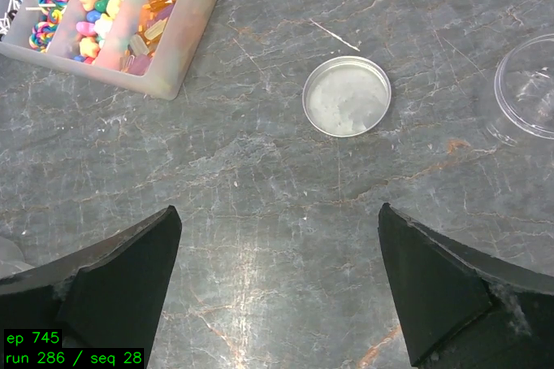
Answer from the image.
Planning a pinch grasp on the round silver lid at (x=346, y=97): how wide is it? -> about 8.8 centimeters
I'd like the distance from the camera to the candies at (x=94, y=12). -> about 41.1 centimeters
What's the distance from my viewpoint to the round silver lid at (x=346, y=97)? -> about 34.9 centimeters
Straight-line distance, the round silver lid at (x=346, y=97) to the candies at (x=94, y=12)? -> about 31.4 centimeters
